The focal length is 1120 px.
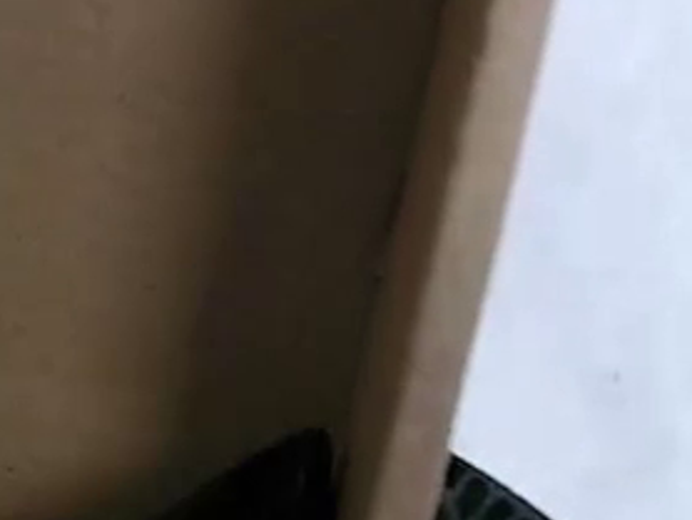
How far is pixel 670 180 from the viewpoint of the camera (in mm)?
147

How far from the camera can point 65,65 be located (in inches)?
5.43

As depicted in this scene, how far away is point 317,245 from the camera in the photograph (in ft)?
0.452

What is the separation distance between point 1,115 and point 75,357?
3.1cm

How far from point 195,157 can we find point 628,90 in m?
0.056

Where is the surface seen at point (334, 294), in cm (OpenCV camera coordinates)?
(-0.1, 0.4, 13.8)

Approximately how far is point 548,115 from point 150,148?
5.1 centimetres

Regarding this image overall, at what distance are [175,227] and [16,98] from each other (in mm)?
24

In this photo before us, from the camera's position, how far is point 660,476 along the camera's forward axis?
0.493ft

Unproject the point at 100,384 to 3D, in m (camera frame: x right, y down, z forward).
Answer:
(-0.031, 0.016, 0.144)

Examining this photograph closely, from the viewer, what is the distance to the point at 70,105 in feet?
0.456

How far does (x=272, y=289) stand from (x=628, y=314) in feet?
0.159

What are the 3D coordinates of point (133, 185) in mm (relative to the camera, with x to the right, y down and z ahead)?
(-26, -9, 141)

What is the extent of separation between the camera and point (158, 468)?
140 mm

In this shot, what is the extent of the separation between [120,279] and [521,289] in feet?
0.171

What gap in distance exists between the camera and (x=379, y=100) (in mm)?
133

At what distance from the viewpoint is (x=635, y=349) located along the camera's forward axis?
0.492 feet

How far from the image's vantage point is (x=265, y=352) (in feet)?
0.461
